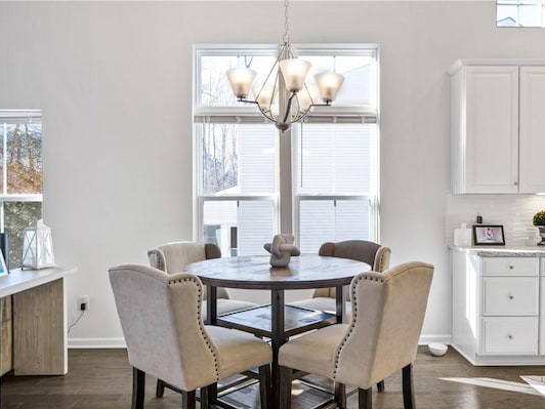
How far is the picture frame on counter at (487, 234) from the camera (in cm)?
347.3
